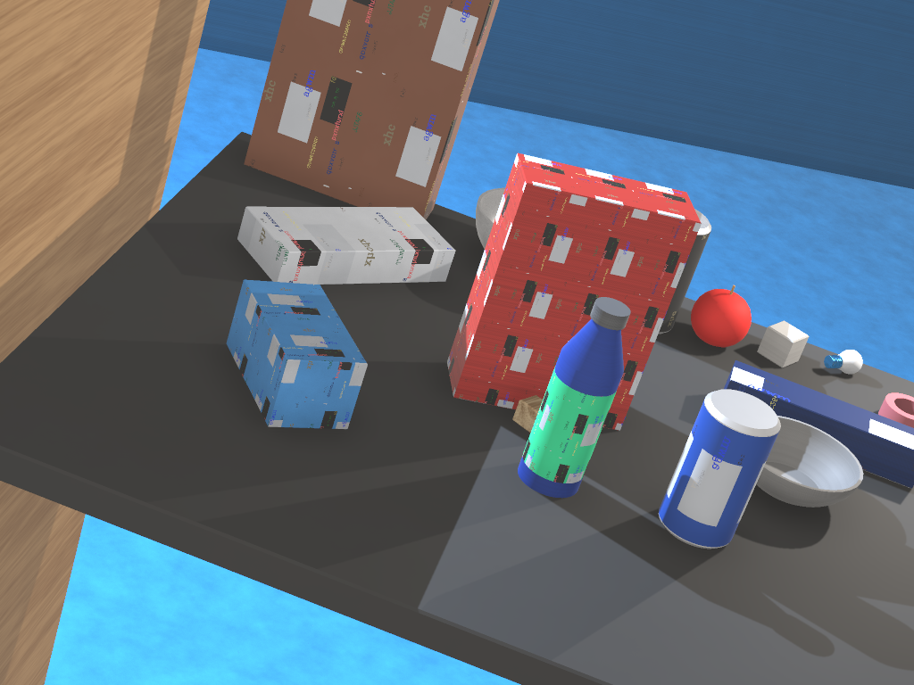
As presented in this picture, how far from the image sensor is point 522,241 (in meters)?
1.621

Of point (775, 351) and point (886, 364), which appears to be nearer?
point (775, 351)

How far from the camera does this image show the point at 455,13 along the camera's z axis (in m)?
1.868

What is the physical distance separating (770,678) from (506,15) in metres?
3.600

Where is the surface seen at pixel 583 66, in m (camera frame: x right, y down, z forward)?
(0.331, -0.723, 5.009)

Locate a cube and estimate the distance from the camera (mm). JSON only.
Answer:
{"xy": [783, 343], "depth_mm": 1932}

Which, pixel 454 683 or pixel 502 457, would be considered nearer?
pixel 502 457

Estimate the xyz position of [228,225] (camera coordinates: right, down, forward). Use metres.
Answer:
(-0.221, -0.114, 1.857)

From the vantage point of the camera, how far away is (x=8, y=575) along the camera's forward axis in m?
2.083

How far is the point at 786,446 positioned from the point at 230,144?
0.675 metres

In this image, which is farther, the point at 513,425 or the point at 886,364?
the point at 886,364

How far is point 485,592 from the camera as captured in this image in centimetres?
145.1

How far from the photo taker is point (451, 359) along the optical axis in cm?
173.1

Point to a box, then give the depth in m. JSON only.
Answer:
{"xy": [837, 419], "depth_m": 1.787}

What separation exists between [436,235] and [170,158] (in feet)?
1.232

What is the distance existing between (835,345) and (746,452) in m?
2.863

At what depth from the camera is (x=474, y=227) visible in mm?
2017

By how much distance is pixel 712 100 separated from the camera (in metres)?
5.138

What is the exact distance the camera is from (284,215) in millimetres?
1826
